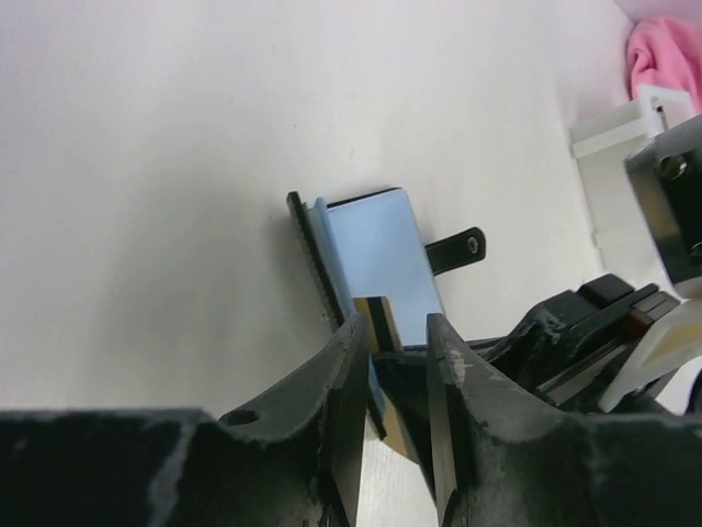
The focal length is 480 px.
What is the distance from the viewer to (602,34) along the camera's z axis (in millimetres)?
525

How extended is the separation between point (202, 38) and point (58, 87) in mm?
72

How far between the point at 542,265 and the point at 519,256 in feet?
0.10

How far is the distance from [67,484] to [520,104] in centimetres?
43.2

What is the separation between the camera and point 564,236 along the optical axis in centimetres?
40.8

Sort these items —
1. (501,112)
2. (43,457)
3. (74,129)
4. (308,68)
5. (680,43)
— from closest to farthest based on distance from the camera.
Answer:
(43,457), (74,129), (308,68), (501,112), (680,43)

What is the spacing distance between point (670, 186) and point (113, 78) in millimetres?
224

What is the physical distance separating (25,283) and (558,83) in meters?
0.45

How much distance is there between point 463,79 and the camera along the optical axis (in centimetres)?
36.2

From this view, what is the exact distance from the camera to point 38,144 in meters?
0.20

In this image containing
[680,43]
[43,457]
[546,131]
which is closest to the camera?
[43,457]

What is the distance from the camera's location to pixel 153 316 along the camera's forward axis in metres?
0.21

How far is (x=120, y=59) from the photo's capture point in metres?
0.22

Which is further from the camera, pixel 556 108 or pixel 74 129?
pixel 556 108

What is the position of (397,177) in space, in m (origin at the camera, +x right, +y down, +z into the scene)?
(0.031, -0.056, 0.307)

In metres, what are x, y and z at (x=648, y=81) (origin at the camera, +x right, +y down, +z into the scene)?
(0.354, -0.216, 0.524)

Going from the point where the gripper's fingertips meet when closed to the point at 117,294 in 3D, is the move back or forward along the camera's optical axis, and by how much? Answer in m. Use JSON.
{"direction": "forward", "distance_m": 0.059}

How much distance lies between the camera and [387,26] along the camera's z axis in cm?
32.4

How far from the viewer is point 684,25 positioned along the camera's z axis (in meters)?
0.52

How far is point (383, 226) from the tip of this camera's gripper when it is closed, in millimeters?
122

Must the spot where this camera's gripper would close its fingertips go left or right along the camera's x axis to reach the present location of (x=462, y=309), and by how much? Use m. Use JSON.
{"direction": "right", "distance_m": 0.062}

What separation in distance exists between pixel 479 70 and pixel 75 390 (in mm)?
345

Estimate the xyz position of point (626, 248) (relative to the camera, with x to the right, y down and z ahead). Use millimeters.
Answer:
(258, -14, 416)

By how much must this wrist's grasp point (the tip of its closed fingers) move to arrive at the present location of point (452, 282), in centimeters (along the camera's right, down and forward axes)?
(5.5, -0.6, 17.1)

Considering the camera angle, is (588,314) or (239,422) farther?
(588,314)

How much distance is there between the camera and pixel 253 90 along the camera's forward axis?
10.19 inches
